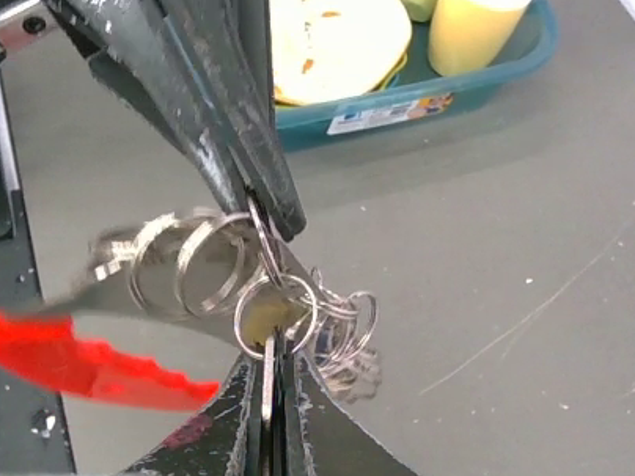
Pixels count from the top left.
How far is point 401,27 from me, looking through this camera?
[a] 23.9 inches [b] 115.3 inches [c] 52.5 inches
[a]
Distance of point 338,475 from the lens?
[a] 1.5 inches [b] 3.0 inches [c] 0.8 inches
[b]
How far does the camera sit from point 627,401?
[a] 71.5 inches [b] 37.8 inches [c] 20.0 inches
[c]
